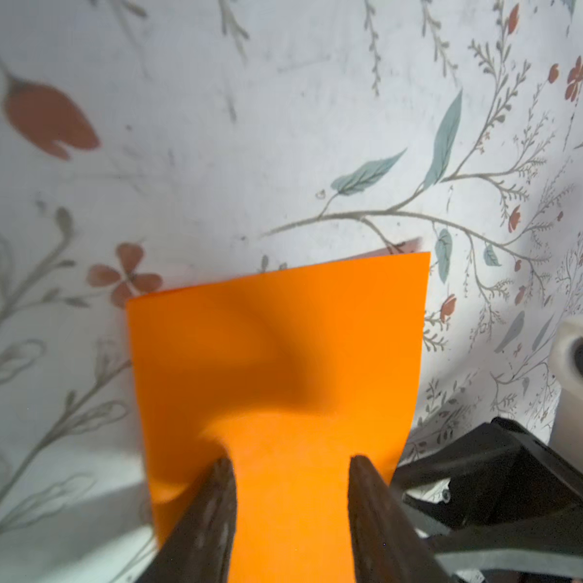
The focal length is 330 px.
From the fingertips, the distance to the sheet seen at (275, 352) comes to 3 centimetres.
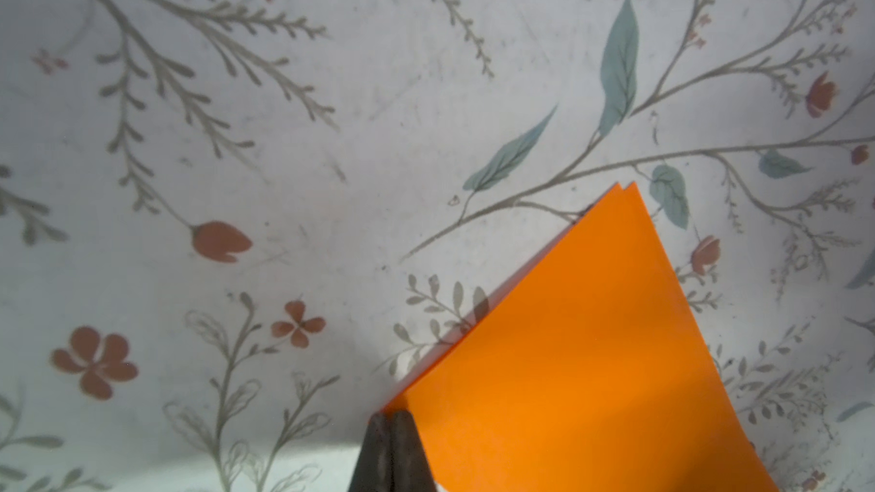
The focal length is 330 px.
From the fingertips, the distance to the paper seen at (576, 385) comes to 6 centimetres.
